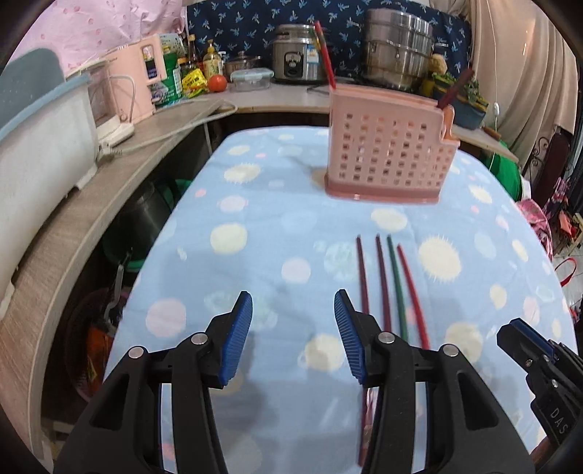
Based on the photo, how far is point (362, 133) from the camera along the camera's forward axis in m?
0.233

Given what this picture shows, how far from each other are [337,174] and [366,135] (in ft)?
0.222

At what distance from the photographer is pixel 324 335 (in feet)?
0.589

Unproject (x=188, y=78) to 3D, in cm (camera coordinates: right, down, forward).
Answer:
(-41.8, -63.7, 66.4)

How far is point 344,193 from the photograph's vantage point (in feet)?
0.986

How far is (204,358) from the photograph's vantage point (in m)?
0.067

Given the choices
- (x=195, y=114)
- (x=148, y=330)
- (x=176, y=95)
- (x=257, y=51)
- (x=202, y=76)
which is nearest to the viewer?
(x=148, y=330)

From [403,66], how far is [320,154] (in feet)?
1.821

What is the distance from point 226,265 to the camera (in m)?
0.230

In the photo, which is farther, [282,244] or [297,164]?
[297,164]

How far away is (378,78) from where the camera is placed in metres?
0.613

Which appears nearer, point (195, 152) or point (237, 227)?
point (237, 227)

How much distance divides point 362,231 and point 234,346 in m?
0.215

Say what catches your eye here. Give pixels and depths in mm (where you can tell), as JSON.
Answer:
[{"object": "red chopstick", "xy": [324, 55], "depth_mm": 209}, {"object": "wooden counter", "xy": [55, 233]}, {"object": "blue cloth-covered table", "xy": [255, 219], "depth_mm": 276}, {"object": "rice cooker", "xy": [295, 66], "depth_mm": 638}, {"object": "pink kettle", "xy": [135, 77]}, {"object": "pink perforated utensil basket", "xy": [390, 153], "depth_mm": 248}]

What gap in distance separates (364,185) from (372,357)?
255mm

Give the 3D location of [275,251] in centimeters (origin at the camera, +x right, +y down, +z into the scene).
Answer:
(-1.9, 1.6, 24.2)

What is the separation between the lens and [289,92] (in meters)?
0.619

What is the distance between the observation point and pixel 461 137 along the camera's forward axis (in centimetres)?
49.7
